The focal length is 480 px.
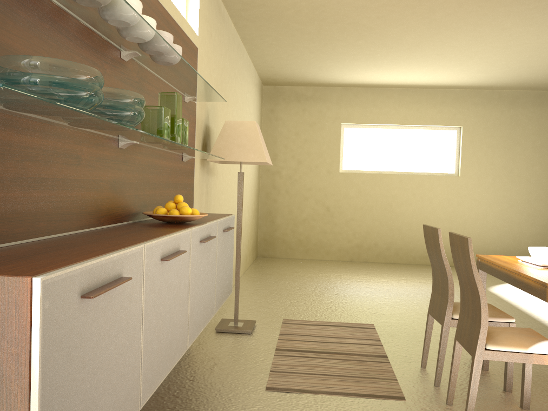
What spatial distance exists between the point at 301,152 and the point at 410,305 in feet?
12.5

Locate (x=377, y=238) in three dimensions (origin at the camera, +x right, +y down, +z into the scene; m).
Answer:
(1.78, 0.56, 8.25)

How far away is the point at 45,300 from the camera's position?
102cm

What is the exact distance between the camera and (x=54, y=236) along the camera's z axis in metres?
1.69

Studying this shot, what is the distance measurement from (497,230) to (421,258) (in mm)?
1347

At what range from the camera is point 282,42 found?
5826 millimetres

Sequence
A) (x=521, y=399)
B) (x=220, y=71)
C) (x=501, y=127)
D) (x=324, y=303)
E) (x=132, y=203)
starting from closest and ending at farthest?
(x=132, y=203), (x=521, y=399), (x=220, y=71), (x=324, y=303), (x=501, y=127)

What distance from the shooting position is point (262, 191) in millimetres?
8385

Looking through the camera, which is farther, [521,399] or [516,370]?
[516,370]

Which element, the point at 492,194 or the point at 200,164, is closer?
the point at 200,164

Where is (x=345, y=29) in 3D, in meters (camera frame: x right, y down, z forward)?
(0.78, -1.93, 5.25)

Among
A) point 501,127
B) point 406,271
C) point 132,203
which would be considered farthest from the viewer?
point 501,127

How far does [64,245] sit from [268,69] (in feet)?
20.0

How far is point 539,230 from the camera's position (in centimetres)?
802

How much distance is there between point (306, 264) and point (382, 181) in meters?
1.95

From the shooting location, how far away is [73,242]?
158cm

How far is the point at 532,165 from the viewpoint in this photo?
800cm

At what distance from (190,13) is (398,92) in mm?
5222

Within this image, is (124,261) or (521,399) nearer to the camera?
(124,261)

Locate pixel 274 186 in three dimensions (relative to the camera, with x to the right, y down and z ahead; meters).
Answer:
(0.00, -0.33, 8.37)

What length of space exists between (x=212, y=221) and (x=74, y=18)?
1.26 meters

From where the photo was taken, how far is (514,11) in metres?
4.57

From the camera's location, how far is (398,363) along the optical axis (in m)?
3.48
